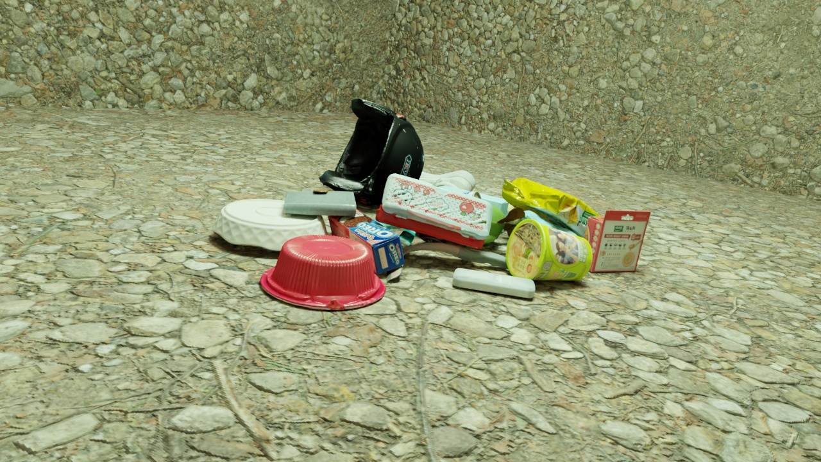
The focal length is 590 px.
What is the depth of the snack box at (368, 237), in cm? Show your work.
Endpoints: (331, 215), (399, 275)
True size ≈ 16.0 cm
Size in the image = √((399 − 331)² + (275 − 215)²) = 91 px
Distance from the camera = focal length × true size ÷ size in the image = 590 × 16.0 ÷ 91 = 103.7 cm
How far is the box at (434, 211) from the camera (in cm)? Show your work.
Endpoints: (383, 194), (491, 227)
True size ≈ 20.3 cm
Size in the image = √((491 − 383)² + (227 − 194)²) = 113 px
Distance from the camera = focal length × true size ÷ size in the image = 590 × 20.3 ÷ 113 = 106.0 cm
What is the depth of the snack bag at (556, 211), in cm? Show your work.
Endpoints: (503, 182), (587, 222)
True size ≈ 20.1 cm
Size in the image = √((587 − 503)² + (222 − 182)²) = 93 px
Distance from the camera = focal length × true size ÷ size in the image = 590 × 20.1 ÷ 93 = 127.5 cm
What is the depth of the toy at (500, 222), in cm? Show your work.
Endpoints: (421, 239), (525, 213)
True size ≈ 22.2 cm
Size in the image = √((525 − 421)² + (239 − 213)²) = 107 px
Distance from the camera = focal length × true size ÷ size in the image = 590 × 22.2 ÷ 107 = 122.4 cm
